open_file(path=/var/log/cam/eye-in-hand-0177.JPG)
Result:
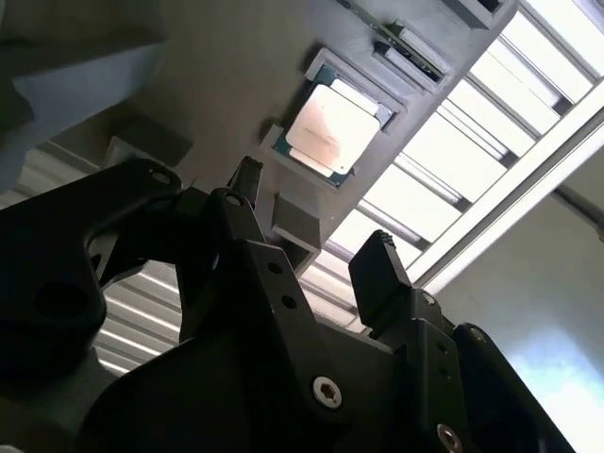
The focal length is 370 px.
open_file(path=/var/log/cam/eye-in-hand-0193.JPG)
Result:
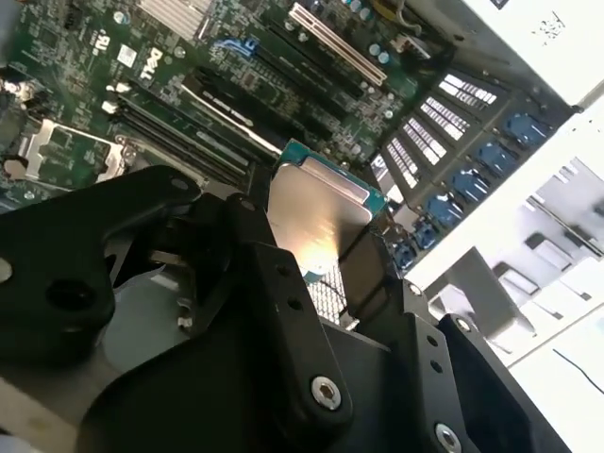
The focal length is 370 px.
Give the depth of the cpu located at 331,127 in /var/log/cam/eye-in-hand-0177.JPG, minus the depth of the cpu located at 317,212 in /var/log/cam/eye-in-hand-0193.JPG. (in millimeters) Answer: 61 mm.
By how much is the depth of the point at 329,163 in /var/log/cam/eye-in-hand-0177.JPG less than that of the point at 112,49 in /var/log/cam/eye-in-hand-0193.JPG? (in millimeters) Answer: 74 mm.
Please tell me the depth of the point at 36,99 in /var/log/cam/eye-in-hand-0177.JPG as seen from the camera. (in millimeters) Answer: 96 mm.
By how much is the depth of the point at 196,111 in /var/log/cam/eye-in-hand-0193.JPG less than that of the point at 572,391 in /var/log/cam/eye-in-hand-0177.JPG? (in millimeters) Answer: 1431 mm.
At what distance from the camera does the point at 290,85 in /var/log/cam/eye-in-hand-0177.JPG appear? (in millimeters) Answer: 207 mm.
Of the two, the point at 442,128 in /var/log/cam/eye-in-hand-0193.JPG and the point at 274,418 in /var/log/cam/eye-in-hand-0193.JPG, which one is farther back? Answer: The point at 442,128 in /var/log/cam/eye-in-hand-0193.JPG.
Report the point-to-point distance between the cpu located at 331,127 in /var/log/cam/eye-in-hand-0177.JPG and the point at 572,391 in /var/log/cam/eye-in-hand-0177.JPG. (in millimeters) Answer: 2161 mm.
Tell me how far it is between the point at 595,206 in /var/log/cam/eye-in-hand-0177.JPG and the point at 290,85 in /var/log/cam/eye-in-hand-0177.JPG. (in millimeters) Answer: 418 mm.
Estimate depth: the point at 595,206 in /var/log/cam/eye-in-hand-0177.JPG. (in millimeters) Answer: 431 mm.
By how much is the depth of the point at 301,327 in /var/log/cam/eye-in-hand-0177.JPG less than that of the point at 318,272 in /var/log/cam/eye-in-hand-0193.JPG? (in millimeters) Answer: 85 mm.
